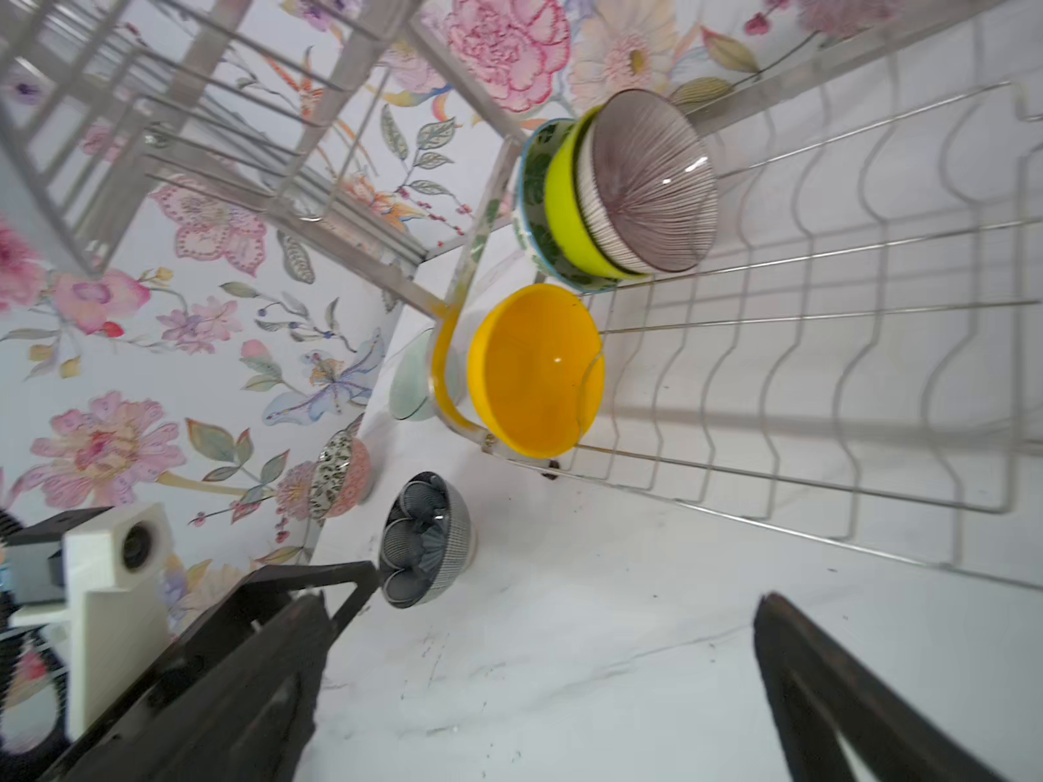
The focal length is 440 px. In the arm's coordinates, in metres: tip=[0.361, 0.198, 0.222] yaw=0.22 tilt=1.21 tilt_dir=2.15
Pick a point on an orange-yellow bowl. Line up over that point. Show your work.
Orange-yellow bowl: at (535, 354)
Spot straight below the gripper: (808, 656)
Gap right in the image ≈ -0.098 m
Gap up in the image ≈ 0.176 m
Image right, in the arm's axes = (cos(yaw), sin(yaw)) = (cos(0.22), sin(0.22)) = (0.976, 0.218)
Image up, in the arm's axes = (-sin(yaw), cos(yaw)) = (-0.218, 0.976)
Move = gap right × image right + gap up × image up = -0.098 × (0.976, 0.218) + 0.176 × (-0.218, 0.976) = (-0.134, 0.150) m
Target = tip + move = (0.361, 0.198) + (-0.134, 0.150) = (0.227, 0.348) m
Length of the move = √((-0.134)² + 0.150²) = 0.201 m
Already lined up (within 0.02 m)? 0.201 ≥ 0.02, so no
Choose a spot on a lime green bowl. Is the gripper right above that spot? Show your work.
Lime green bowl: at (566, 223)
Spot straight below the gripper: (808, 656)
Gap right in the image ≈ -0.038 m
Gap up in the image ≈ 0.226 m
Image right, in the arm's axes = (cos(yaw), sin(yaw)) = (cos(0.22), sin(0.22)) = (0.976, 0.218)
Image up, in the arm's axes = (-sin(yaw), cos(yaw)) = (-0.218, 0.976)
Move = gap right × image right + gap up × image up = -0.038 × (0.976, 0.218) + 0.226 × (-0.218, 0.976) = (-0.086, 0.212) m
Target = tip + move = (0.361, 0.198) + (-0.086, 0.212) = (0.275, 0.410) m
Length of the move = √((-0.086)² + 0.212²) = 0.229 m
Lined up (within 0.02 m)? 0.229 ≥ 0.02, so no
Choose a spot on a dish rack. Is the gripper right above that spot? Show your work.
Dish rack: at (735, 427)
Spot straight below the gripper: (808, 656)
Gap right in the image ≈ -0.004 m
Gap up in the image ≈ 0.124 m
Image right, in the arm's axes = (cos(yaw), sin(yaw)) = (cos(0.22), sin(0.22)) = (0.976, 0.218)
Image up, in the arm's axes = (-sin(yaw), cos(yaw)) = (-0.218, 0.976)
Move = gap right × image right + gap up × image up = -0.004 × (0.976, 0.218) + 0.124 × (-0.218, 0.976) = (-0.031, 0.120) m
Target = tip + move = (0.361, 0.198) + (-0.031, 0.120) = (0.330, 0.318) m
Length of the move = √((-0.031)² + 0.120²) = 0.124 m
Lined up (within 0.02 m)? 0.124 ≥ 0.02, so no
